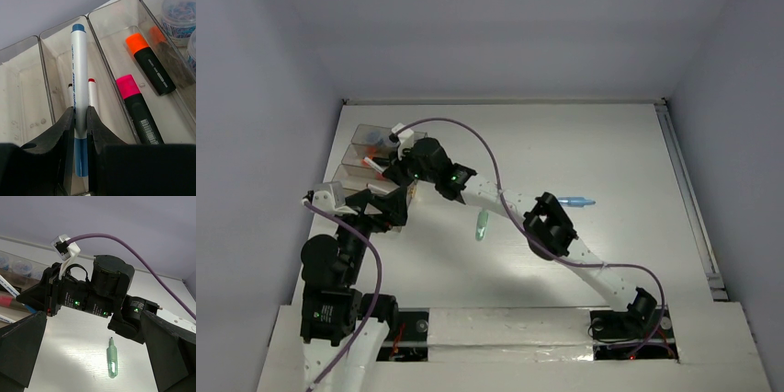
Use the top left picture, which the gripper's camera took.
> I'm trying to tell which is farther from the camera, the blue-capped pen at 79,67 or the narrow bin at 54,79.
The narrow bin
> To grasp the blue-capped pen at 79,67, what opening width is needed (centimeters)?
About 1.2 centimeters
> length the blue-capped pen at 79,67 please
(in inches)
About 4.7 inches
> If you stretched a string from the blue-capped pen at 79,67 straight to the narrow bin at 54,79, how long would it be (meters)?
About 0.130 meters
